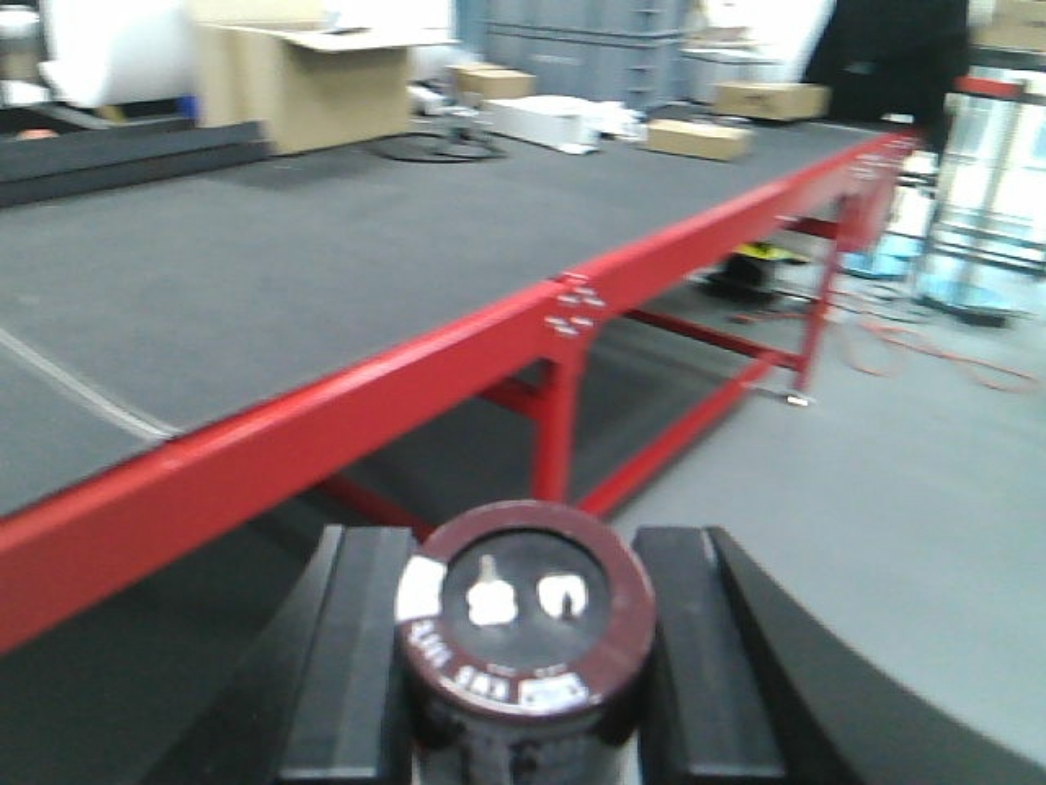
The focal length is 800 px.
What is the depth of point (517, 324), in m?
0.949
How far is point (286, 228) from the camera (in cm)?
111.0
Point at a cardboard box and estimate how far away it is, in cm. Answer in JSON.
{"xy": [703, 139], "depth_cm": 176.3}
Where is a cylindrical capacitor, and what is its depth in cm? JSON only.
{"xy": [525, 604], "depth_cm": 9.5}
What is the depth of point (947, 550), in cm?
260.2
